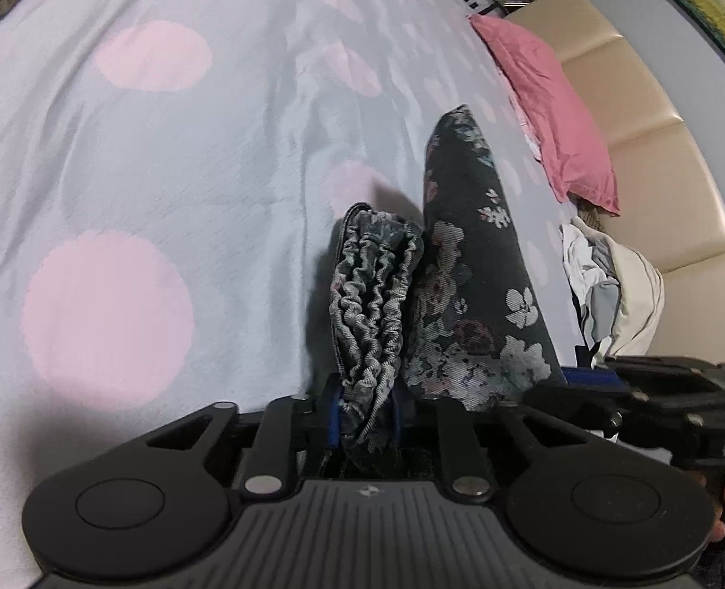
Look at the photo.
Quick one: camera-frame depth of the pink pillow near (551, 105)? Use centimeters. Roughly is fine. I'd estimate 67 cm.
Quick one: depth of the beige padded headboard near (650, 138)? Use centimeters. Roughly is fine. I'd estimate 65 cm.
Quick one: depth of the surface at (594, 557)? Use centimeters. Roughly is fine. I'd estimate 3 cm.
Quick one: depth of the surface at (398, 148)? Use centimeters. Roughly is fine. I'd estimate 27 cm.
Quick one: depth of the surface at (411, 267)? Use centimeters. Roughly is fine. I'd estimate 16 cm.
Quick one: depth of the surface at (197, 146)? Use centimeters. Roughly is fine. I'd estimate 15 cm.
